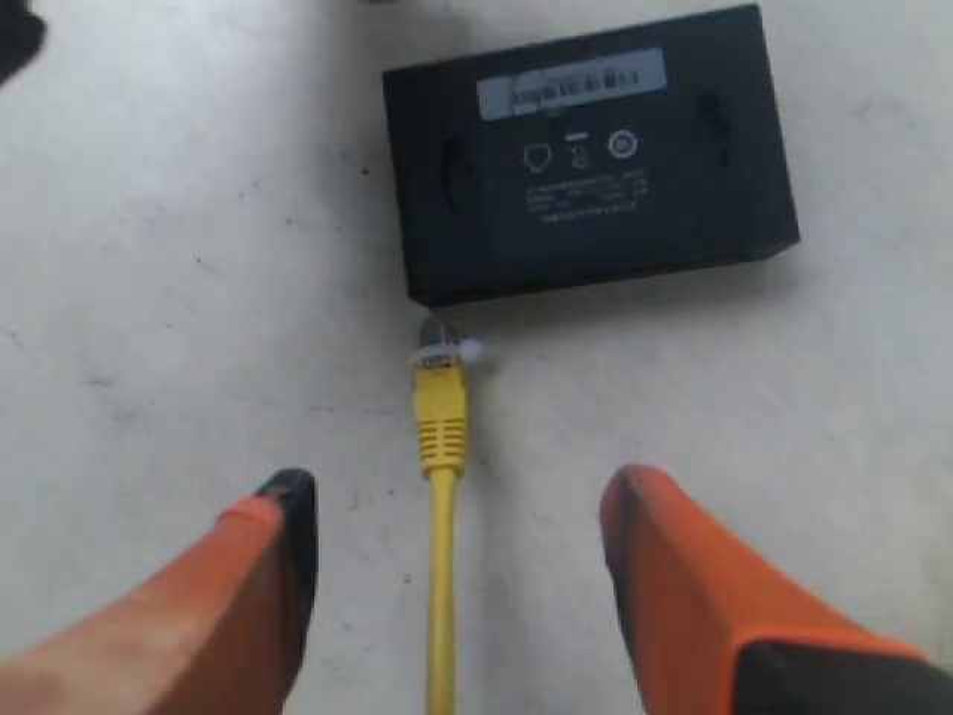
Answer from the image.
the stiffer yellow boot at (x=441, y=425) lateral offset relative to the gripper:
left by 0.6 centimetres
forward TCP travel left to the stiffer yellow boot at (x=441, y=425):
4.0 centimetres
